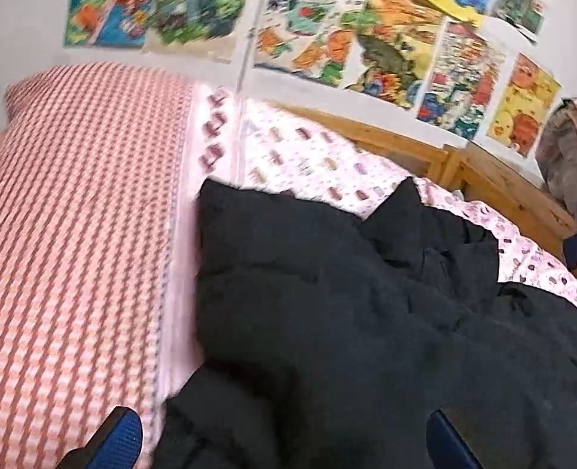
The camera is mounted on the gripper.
Tell me how far it is between the black garment at pixel (351, 371) and point (310, 256).
Options: 4.0 in | 2.3 in
Answer:
4.0 in
From the camera, how far is the black garment at pixel (351, 371)?
Options: 12.2 in | 17.3 in | 8.7 in
Answer:
8.7 in
Compare the depth of point (133, 259) and the checked quilt at pixel (22, 282); which is closer to the camera?
Options: point (133, 259) | the checked quilt at pixel (22, 282)
Answer:
the checked quilt at pixel (22, 282)
Using depth, how far is the checked quilt at pixel (22, 282) from point (58, 261)?
Options: 1.9 in | 0.7 in | 1.2 in
Answer:
1.2 in
how far between the bed at pixel (303, 156) and point (449, 24)
Options: 35.2 in | 59.3 in | 99.8 in
Answer:
35.2 in
How far does the camera sit from point (310, 256)?
Options: 114.5 in | 53.2 in | 11.5 in | 24.7 in
Answer:
11.5 in
What depth would a depth sensor at the camera report for the bed at pixel (303, 156)?
Options: 18.5 in | 27.3 in | 40.5 in | 12.5 in
Answer:
18.5 in
Camera-wise, point (523, 331) or point (58, 261), which is closer?
Options: point (523, 331) | point (58, 261)
Answer:
point (58, 261)
